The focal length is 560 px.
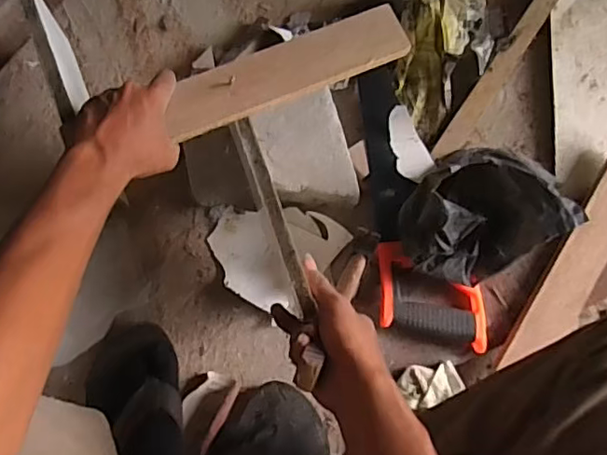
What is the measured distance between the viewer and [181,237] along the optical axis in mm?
725

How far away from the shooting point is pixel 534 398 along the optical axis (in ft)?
1.583

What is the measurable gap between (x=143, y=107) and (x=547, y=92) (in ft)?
1.875

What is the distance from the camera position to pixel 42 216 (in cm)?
36.8

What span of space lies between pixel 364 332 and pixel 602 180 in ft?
1.433

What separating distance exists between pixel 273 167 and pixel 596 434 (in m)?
0.411

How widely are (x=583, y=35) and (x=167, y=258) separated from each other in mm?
644

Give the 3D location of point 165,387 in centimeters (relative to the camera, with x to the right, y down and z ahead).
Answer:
(-15.8, 17.6, 64.0)

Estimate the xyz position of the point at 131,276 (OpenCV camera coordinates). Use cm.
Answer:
(-20.1, 5.5, 64.3)

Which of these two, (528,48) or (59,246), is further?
(528,48)

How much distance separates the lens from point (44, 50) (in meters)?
0.535

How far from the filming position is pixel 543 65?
0.793 m

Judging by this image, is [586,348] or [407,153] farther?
[407,153]

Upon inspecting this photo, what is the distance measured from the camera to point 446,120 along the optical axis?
2.513 feet

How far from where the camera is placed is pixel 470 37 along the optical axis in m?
0.752

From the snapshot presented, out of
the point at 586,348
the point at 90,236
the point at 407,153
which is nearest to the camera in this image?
the point at 90,236

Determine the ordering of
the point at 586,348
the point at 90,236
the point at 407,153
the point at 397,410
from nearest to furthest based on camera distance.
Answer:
the point at 90,236 < the point at 397,410 < the point at 586,348 < the point at 407,153

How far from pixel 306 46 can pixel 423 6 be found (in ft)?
0.896

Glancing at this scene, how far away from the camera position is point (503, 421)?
486 millimetres

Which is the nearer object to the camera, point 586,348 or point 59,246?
point 59,246

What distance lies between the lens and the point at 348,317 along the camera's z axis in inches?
19.22

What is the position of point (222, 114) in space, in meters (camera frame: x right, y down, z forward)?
(-0.079, -0.109, 0.521)

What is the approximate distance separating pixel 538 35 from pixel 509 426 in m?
0.540
